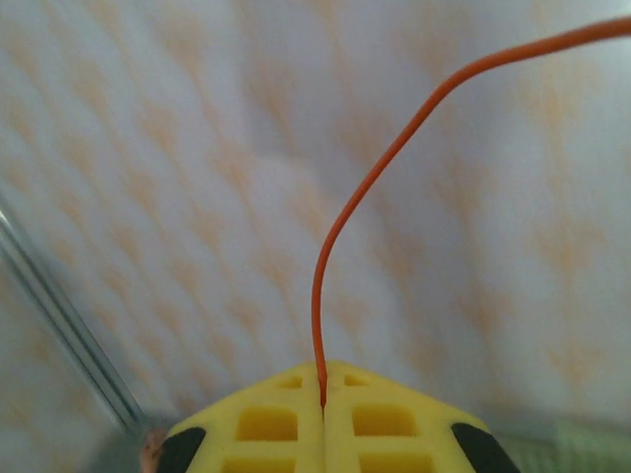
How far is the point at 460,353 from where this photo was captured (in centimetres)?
40.8

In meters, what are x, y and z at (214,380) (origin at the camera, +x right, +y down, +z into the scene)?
(-0.153, 0.220, 0.611)

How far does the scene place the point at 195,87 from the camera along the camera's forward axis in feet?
1.245

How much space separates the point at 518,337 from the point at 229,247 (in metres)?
0.317

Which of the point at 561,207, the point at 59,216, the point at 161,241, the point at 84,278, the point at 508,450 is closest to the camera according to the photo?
the point at 561,207

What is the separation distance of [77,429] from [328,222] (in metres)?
0.605

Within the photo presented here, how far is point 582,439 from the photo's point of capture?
37.2cm

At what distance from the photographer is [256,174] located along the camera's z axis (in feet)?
1.316

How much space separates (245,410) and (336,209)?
320 millimetres

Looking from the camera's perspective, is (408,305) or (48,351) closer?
(408,305)

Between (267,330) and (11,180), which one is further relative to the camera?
(11,180)

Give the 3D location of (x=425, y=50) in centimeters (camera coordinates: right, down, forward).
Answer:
(8.1, -13.8, 29.0)

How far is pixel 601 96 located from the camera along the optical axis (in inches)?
10.29

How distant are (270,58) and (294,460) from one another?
1.108 ft

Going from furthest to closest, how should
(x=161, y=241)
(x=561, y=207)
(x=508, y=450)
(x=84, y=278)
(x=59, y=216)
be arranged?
(x=84, y=278) > (x=59, y=216) > (x=161, y=241) > (x=508, y=450) > (x=561, y=207)

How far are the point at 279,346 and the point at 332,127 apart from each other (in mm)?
295

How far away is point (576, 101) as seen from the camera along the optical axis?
268 mm

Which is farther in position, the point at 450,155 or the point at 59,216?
the point at 59,216

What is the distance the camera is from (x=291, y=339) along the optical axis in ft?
1.637

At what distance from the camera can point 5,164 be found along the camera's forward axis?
1.809 feet

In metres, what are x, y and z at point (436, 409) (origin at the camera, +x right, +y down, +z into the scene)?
(0.021, 0.030, 0.068)

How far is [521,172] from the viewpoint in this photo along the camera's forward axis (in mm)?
304

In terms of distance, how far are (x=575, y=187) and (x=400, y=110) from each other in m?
0.145
